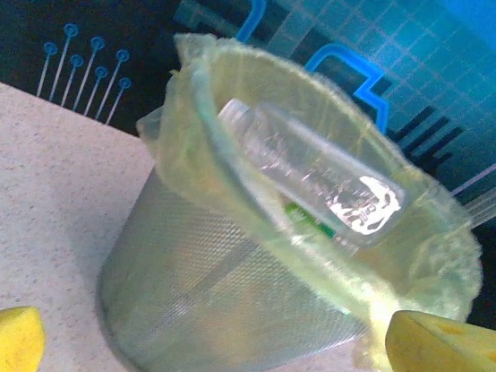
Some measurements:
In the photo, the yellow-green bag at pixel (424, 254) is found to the right of the gripper.
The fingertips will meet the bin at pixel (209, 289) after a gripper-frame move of 0.3 cm left, 9.3 cm down and 11.9 cm forward.
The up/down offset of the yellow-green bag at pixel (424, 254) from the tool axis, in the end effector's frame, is 9.9 cm down.
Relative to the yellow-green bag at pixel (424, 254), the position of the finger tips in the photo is lower.
